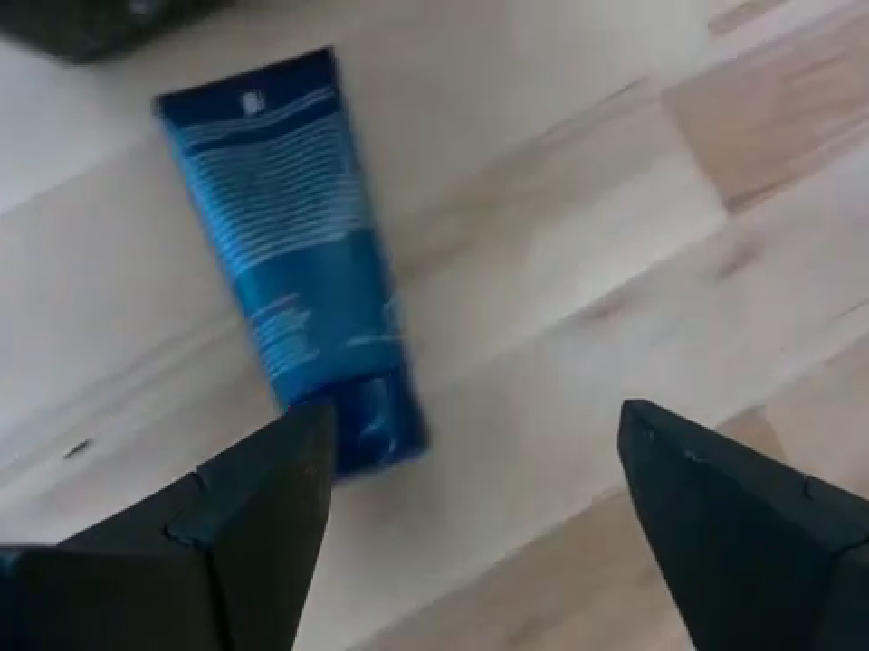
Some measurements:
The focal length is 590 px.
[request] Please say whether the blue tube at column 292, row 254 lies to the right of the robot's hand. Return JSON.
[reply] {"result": false}
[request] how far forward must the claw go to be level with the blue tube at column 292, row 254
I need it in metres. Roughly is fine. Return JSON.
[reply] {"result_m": 0.03}
